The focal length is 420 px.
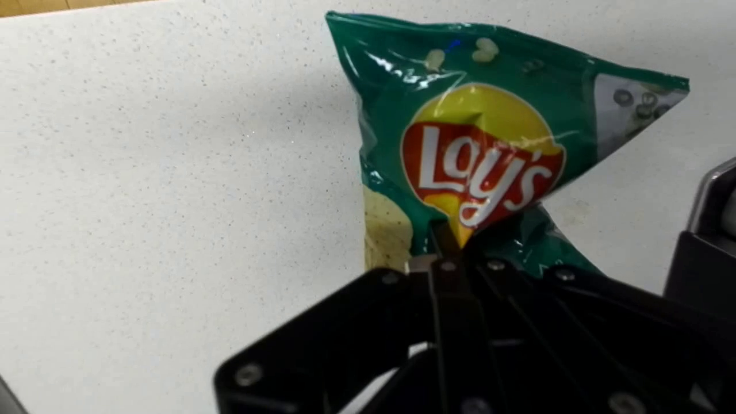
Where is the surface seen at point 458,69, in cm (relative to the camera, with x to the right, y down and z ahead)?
(2.8, -4.3, 13.6)

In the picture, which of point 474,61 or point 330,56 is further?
point 330,56

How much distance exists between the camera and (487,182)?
0.140 meters

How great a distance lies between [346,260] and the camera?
20.94 inches

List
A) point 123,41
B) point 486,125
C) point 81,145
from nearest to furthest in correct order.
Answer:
point 486,125
point 123,41
point 81,145

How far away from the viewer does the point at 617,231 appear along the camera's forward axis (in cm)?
56.4

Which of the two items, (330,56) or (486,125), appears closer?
(486,125)

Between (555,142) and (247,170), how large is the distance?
1.253ft

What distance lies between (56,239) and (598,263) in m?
0.681

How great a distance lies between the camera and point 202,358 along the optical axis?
22.66 inches

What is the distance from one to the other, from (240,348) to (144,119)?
325mm

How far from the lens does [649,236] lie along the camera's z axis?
1.886 ft

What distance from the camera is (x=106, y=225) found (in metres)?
0.469

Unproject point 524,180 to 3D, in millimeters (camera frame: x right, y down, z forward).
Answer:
(50, -7, 138)

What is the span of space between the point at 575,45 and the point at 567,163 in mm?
373

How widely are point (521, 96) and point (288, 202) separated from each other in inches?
14.99

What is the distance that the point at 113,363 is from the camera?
56.0 cm

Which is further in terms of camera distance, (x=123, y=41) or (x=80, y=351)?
(x=80, y=351)

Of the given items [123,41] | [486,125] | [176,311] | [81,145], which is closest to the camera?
[486,125]

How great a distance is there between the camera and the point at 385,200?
0.161 meters

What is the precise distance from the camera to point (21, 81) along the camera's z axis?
394mm

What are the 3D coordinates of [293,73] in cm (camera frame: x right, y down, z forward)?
(-7.8, -12.9, 42.0)
